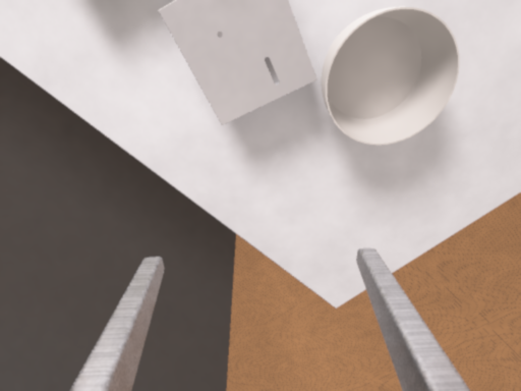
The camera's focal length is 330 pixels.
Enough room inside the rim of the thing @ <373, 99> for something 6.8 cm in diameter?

yes

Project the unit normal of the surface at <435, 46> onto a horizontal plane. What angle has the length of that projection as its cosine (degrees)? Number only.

10

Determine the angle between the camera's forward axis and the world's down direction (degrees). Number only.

31

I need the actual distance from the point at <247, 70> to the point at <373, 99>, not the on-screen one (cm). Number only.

16.3

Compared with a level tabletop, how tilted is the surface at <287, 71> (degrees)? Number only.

0

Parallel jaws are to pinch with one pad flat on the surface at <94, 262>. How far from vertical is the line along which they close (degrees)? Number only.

90

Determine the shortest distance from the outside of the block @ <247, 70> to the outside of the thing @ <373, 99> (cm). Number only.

0.6

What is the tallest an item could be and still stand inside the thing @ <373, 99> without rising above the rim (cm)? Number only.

6.0

